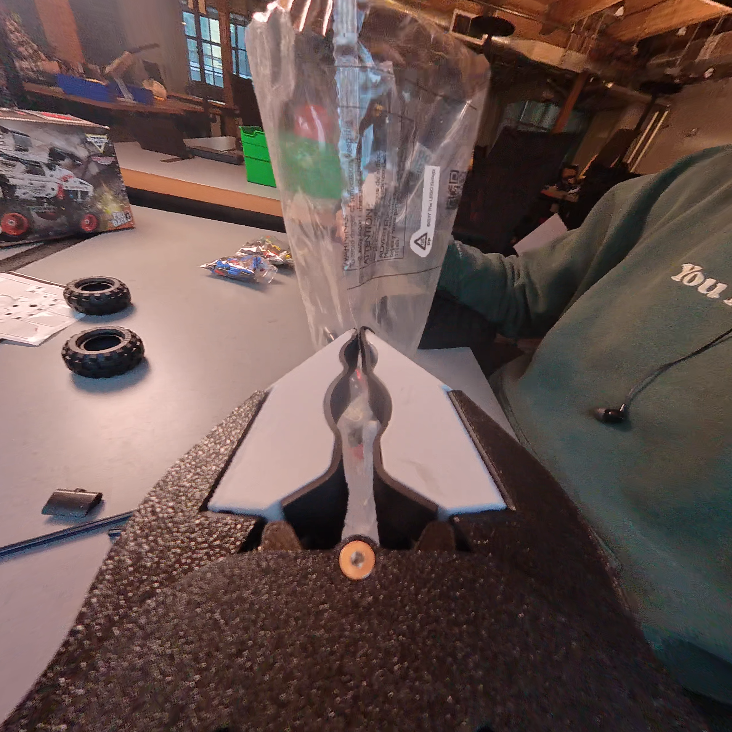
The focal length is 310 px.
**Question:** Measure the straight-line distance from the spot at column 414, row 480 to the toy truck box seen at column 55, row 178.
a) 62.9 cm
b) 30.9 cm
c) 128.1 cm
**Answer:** a

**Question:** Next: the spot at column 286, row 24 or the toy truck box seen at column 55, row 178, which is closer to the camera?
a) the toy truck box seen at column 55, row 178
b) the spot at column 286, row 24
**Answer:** b

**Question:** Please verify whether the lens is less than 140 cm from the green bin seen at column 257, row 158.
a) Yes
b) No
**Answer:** a

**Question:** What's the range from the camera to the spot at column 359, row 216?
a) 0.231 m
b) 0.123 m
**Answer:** b

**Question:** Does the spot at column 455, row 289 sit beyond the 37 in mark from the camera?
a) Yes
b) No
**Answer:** b

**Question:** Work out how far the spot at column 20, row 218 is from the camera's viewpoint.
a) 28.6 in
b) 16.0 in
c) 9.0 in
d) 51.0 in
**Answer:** b

